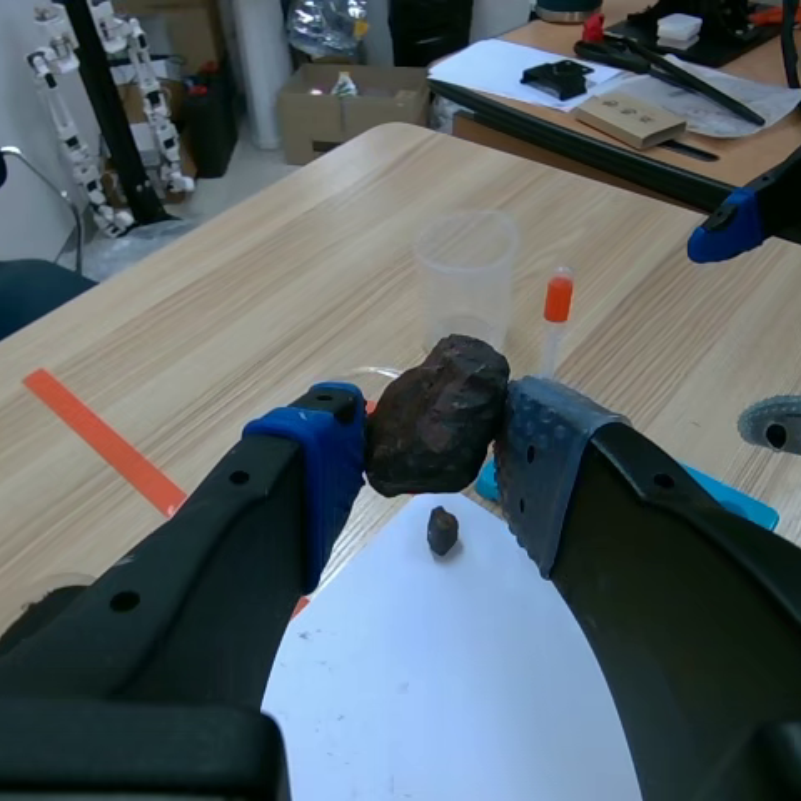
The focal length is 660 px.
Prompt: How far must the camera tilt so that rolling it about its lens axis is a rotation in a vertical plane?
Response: 47°

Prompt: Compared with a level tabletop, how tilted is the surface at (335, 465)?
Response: 87°

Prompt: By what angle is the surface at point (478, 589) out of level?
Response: 1°

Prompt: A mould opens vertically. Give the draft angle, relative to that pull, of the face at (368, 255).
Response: 90°

